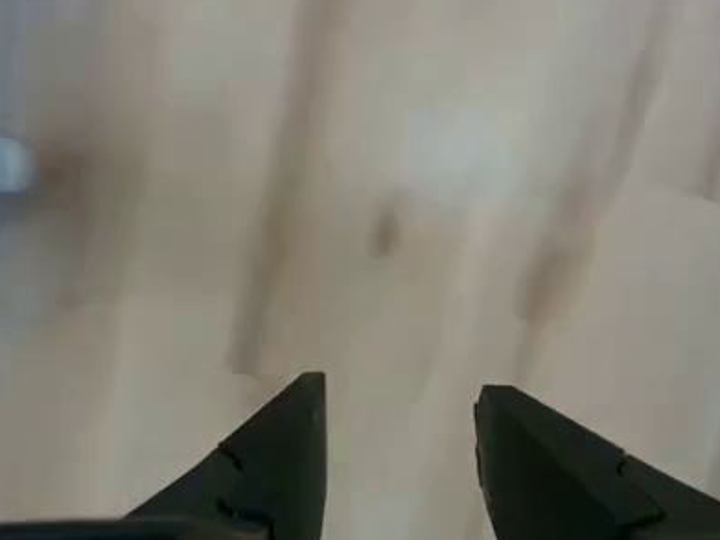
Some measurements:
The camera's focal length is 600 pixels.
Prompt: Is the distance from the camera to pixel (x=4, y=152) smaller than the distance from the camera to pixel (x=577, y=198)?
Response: yep

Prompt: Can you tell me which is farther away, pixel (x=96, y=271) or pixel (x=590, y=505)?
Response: pixel (x=96, y=271)

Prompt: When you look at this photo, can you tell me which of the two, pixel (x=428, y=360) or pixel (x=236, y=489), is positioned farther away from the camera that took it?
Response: pixel (x=428, y=360)

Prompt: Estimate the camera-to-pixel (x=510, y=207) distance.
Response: 233 millimeters

